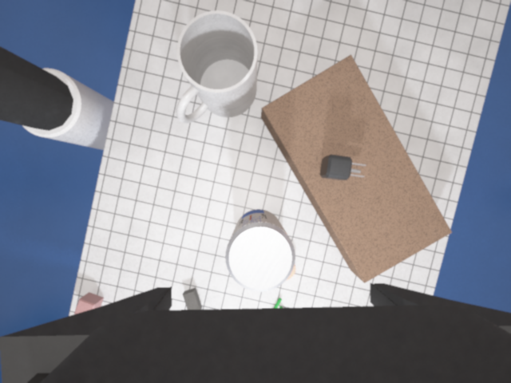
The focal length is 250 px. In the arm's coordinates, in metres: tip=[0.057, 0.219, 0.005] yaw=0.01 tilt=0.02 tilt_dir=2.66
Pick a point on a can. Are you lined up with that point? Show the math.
Can: pixel (259, 252)
Where the gripper would land: (264, 243)
Gap right in the picture ≈ -0.004 m
Gap up in the picture ≈ -0.008 m
Picture right, in the arm's axes = (cos(yaw), sin(yaw)) = (cos(0.01), sin(0.01)) = (1.000, 0.010)
Picture up, in the arm's axes = (-sin(yaw), cos(yaw)) = (-0.010, 1.000)
Move = gap right * picture right + gap up * picture up = -0.004 * (1.000, 0.010) + (-0.008) * (-0.010, 1.000) = (-0.004, -0.008) m
Goal = tip + move = (0.057, 0.219) + (-0.004, -0.008) = (0.053, 0.211) m
Length of the move = sqrt((-0.004)^2 + (-0.008)^2) = 0.009 m
Lined up (within 0.02 m)? 0.009 < 0.02, so yes
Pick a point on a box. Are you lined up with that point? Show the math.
Box: pixel (355, 207)
Where the gripper would land: (264, 243)
Gap right in the picture ≈ 0.115 m
Gap up in the picture ≈ 0.025 m
Picture right, in the arm's axes = (cos(yaw), sin(yaw)) = (cos(0.01), sin(0.01)) = (1.000, 0.010)
Picture up, in the arm's axes = (-sin(yaw), cos(yaw)) = (-0.010, 1.000)
Move = gap right * picture right + gap up * picture up = 0.115 * (1.000, 0.010) + 0.025 * (-0.010, 1.000) = (0.115, 0.026) m
Goal = tip + move = (0.057, 0.219) + (0.115, 0.026) = (0.172, 0.245) m
Length of the move = sqrt(0.115^2 + 0.026^2) = 0.118 m
Lined up (within 0.02 m)? 0.118 >= 0.02, so no
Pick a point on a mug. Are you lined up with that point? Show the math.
Mug: pixel (217, 65)
Where the gripper would land: (264, 243)
Gap right in the picture ≈ -0.056 m
Gap up in the picture ≈ 0.218 m
Picture right, in the arm's axes = (cos(yaw), sin(yaw)) = (cos(0.01), sin(0.01)) = (1.000, 0.010)
Picture up, in the arm's axes = (-sin(yaw), cos(yaw)) = (-0.010, 1.000)
Move = gap right * picture right + gap up * picture up = -0.056 * (1.000, 0.010) + 0.218 * (-0.010, 1.000) = (-0.058, 0.217) m
Goal = tip + move = (0.057, 0.219) + (-0.058, 0.217) = (-0.001, 0.436) m
Length of the move = sqrt((-0.058)^2 + 0.217^2) = 0.225 m
Lined up (within 0.02 m)? 0.225 >= 0.02, so no
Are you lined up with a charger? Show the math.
Charger: pixel (338, 167)
Where the gripper would land: (264, 243)
Gap right in the picture ≈ 0.084 m
Gap up in the picture ≈ 0.071 m
Picture right, in the arm's axes = (cos(yaw), sin(yaw)) = (cos(0.01), sin(0.01)) = (1.000, 0.010)
Picture up, in the arm's axes = (-sin(yaw), cos(yaw)) = (-0.010, 1.000)
Move = gap right * picture right + gap up * picture up = 0.084 * (1.000, 0.010) + 0.071 * (-0.010, 1.000) = (0.083, 0.072) m
Goal = tip + move = (0.057, 0.219) + (0.083, 0.072) = (0.140, 0.291) m
Length of the move = sqrt(0.083^2 + 0.072^2) = 0.110 m
Lined up (within 0.02 m)? 0.110 >= 0.02, so no
